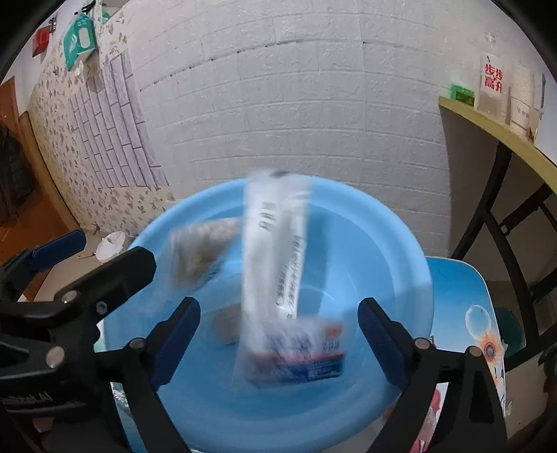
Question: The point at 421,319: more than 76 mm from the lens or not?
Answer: yes

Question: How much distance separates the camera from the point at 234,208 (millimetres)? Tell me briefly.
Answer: The camera is separated from the point at 234,208 by 244 mm.

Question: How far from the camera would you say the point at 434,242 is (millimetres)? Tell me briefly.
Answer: The distance between the lens and the point at 434,242 is 606 mm.

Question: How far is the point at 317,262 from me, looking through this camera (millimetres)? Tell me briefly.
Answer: The point at 317,262 has a depth from the camera of 237 mm.

